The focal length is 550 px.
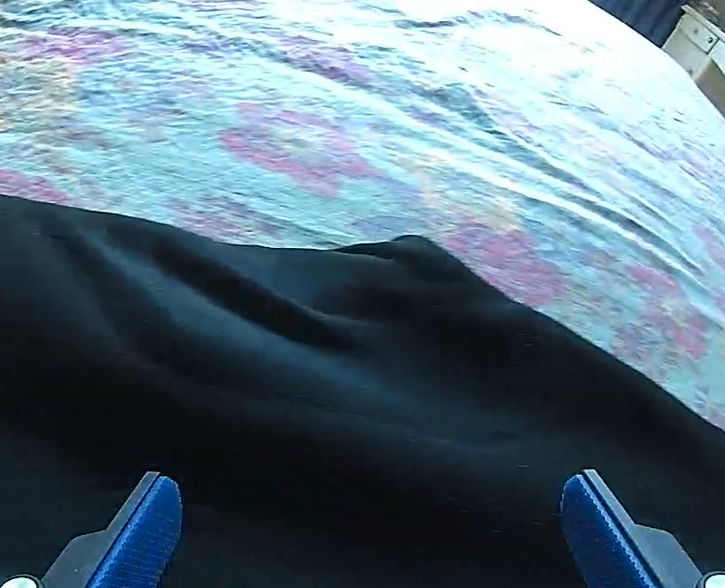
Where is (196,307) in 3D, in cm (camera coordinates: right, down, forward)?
(-4.8, 0.4, 15.3)

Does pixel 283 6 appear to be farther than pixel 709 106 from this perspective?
No

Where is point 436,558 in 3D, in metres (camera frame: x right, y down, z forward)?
(0.021, 0.076, 0.142)

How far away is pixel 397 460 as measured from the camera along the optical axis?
149 millimetres

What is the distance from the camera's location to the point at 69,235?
146mm

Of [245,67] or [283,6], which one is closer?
[245,67]

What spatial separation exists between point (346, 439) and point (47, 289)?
3.72 inches

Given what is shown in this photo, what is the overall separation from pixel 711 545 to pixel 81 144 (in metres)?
0.339

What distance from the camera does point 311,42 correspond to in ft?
1.211

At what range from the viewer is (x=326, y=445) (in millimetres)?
145

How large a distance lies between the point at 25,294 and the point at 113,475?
0.055 metres

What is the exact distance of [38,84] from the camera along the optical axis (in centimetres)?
23.2

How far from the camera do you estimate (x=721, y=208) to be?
56.2 centimetres

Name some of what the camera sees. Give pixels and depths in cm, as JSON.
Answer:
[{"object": "black pants", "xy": [210, 413], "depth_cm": 13.7}, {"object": "floral bedspread", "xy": [281, 77], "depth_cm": 31.9}]

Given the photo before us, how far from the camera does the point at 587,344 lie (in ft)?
0.704

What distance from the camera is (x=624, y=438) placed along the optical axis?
0.199m

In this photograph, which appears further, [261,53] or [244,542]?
[261,53]

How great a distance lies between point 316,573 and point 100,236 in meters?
0.116
